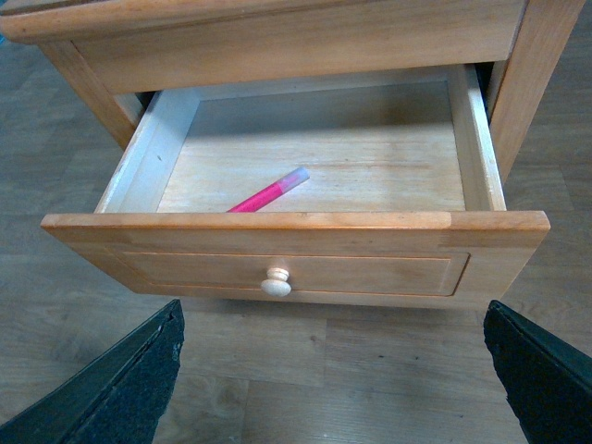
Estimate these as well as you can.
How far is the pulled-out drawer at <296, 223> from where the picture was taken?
246 millimetres
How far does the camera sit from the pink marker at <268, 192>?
392 millimetres
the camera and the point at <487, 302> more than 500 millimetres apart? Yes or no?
no
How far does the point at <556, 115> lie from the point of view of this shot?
749 millimetres
